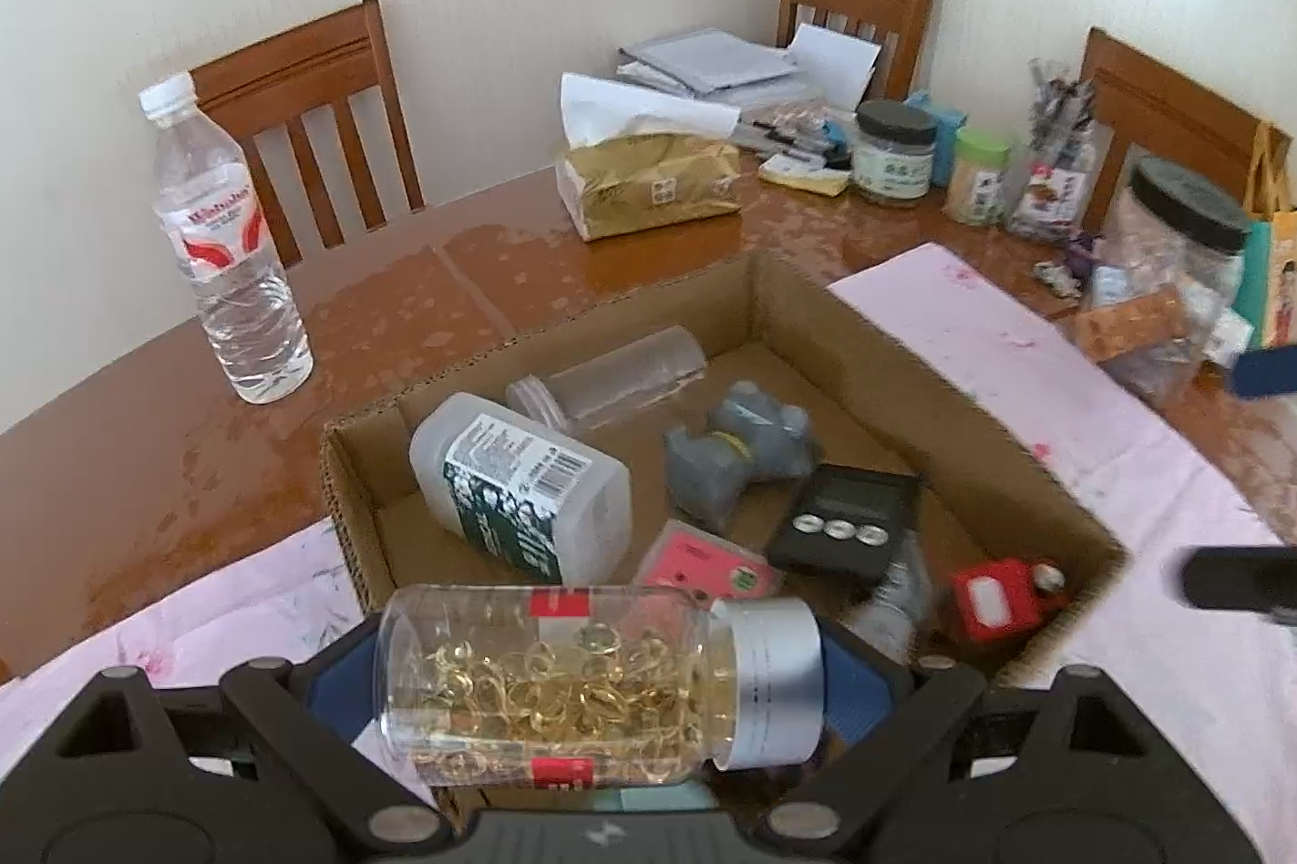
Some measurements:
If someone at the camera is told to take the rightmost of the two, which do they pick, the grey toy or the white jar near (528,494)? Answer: The grey toy.
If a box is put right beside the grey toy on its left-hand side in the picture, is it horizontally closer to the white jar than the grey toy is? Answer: Yes.
